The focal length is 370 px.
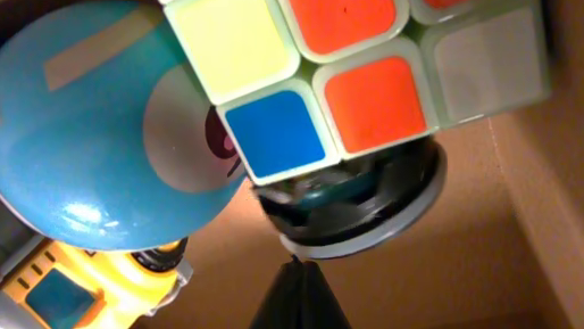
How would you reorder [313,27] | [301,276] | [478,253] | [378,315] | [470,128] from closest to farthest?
[313,27] → [301,276] → [470,128] → [478,253] → [378,315]

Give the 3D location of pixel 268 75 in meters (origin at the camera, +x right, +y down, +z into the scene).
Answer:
(-0.004, -0.016, 0.065)

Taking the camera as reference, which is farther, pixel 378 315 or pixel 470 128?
pixel 378 315

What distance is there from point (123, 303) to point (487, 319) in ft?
0.488

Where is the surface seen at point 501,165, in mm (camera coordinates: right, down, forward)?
(73, 0, 126)

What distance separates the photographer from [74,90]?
6.7 centimetres

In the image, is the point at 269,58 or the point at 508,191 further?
the point at 508,191

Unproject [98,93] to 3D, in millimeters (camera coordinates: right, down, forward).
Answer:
(-35, -13, 67)

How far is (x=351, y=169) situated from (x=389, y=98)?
18mm

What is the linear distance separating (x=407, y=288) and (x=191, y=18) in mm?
143

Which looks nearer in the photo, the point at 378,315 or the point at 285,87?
the point at 285,87

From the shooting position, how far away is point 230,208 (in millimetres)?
155

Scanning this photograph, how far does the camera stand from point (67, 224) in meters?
0.071

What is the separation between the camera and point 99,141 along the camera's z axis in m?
0.067

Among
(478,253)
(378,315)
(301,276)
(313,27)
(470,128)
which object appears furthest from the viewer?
(378,315)

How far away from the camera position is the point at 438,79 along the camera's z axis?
0.061m

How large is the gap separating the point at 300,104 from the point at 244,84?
1.1cm

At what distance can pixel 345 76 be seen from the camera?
6.3 cm

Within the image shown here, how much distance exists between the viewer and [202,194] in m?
0.078

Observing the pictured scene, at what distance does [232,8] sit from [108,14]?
0.029 meters

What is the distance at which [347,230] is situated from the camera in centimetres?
8.3

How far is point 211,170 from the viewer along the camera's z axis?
0.078m

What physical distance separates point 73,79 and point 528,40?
7.8 cm
